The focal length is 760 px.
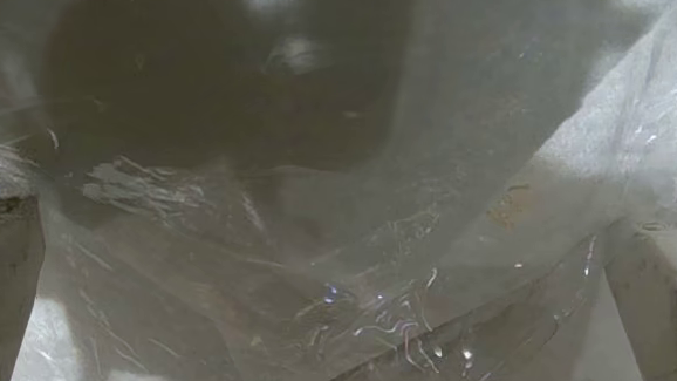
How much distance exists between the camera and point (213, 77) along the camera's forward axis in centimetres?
15.2

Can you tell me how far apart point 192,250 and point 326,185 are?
0.03 meters

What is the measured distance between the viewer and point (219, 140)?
15.6 centimetres

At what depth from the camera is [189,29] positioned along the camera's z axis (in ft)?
0.48

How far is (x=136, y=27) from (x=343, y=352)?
0.08 m

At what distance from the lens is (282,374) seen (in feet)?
0.54

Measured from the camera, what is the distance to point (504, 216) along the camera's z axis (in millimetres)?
162

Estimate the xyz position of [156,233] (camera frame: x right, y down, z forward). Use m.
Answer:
(-0.039, 0.009, 0.156)

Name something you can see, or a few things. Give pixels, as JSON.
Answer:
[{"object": "crinkly clear bag", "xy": [333, 375]}]

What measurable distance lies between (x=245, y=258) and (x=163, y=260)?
0.02 m

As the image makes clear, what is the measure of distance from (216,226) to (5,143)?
4.7 cm

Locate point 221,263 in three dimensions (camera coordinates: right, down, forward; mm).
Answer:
(-25, 16, 158)

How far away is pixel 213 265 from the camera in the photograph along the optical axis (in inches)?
6.22

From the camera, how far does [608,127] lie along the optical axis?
0.16m

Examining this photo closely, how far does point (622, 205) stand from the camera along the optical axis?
0.530 feet
